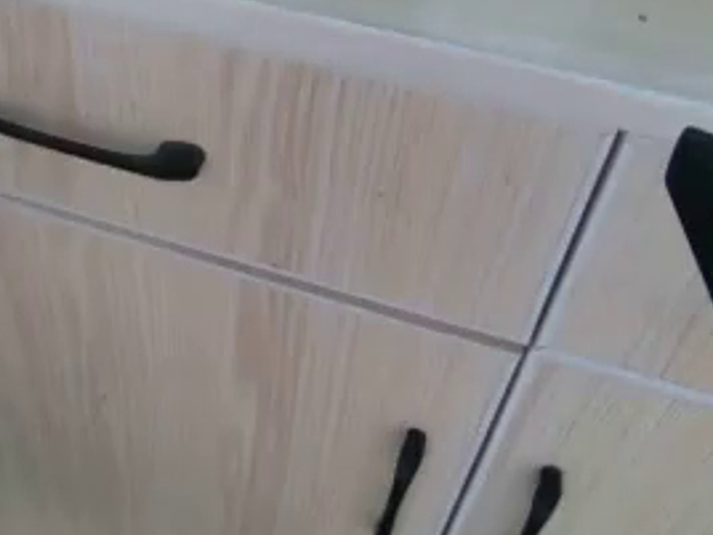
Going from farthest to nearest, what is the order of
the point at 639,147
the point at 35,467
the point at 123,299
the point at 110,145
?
the point at 35,467 → the point at 123,299 → the point at 110,145 → the point at 639,147

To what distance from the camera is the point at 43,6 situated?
33.4 cm

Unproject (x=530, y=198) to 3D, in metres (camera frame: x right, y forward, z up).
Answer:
(0.068, 0.350, 0.028)

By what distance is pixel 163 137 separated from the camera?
1.236 feet

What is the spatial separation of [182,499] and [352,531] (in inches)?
5.99

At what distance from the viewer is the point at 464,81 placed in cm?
31.8

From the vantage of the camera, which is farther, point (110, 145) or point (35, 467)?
point (35, 467)

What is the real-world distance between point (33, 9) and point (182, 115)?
0.244ft

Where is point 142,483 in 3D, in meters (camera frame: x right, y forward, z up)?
(-0.176, 0.717, -0.176)

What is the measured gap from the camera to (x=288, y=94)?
1.108 ft

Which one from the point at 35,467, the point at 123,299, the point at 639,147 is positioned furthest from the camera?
the point at 35,467

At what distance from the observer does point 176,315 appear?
49.2 centimetres

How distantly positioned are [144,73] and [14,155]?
108 millimetres

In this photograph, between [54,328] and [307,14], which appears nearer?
[307,14]

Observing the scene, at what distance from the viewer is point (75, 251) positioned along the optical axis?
468mm

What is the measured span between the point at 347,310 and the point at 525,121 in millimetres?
154

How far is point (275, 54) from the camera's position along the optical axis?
0.325 m

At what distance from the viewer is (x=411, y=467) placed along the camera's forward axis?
52.8 cm

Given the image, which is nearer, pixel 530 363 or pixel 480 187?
pixel 480 187

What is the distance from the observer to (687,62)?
33.0 cm

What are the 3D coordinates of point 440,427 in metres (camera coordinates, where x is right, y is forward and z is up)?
(0.046, 0.503, -0.088)

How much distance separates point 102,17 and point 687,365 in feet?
0.969

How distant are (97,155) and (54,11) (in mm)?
68
